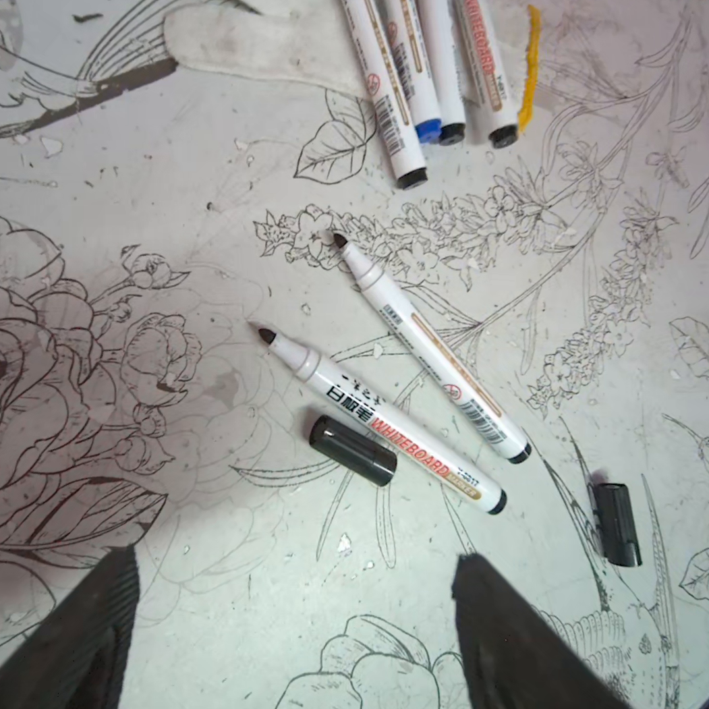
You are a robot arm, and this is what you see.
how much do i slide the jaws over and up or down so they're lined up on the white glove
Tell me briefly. It needs 0.5 centimeters to the left and 10.1 centimeters up.
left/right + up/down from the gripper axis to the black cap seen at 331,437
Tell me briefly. You'd move 1.2 centimeters to the right and 2.9 centimeters down.
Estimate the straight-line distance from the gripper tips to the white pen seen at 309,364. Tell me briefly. 8.7 centimeters away.
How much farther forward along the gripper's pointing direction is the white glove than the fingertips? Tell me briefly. Estimated 16.8 centimeters.
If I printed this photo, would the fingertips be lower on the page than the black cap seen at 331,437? Yes.
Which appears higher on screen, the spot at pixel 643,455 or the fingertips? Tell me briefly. The spot at pixel 643,455 is higher in the photo.
